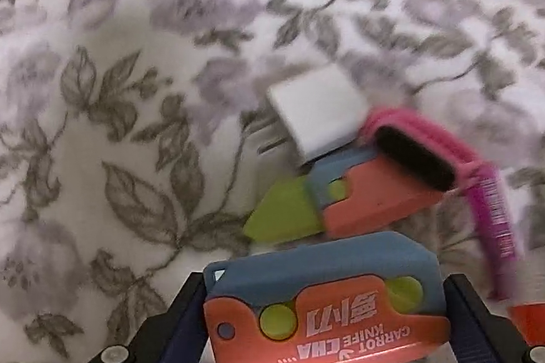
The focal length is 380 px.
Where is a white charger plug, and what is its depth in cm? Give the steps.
Location: (318, 117)
Opposite edges: (302, 73), (342, 145)
Size in pixels = √((342 - 302)² + (145 - 73)²) = 82 px
Actual size ≈ 4.3 cm
Depth = focal length · actual size / size in pixels = 380 · 4.3 / 82 = 19.9 cm
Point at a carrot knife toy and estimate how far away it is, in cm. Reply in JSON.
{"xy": [327, 320], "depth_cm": 10.1}
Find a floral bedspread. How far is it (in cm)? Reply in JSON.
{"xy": [15, 126], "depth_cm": 17.9}
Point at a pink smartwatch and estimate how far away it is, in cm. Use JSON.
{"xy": [414, 151], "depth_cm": 17.7}
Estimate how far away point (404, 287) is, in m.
0.106
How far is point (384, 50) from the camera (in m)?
0.240
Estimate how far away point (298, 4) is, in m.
0.243
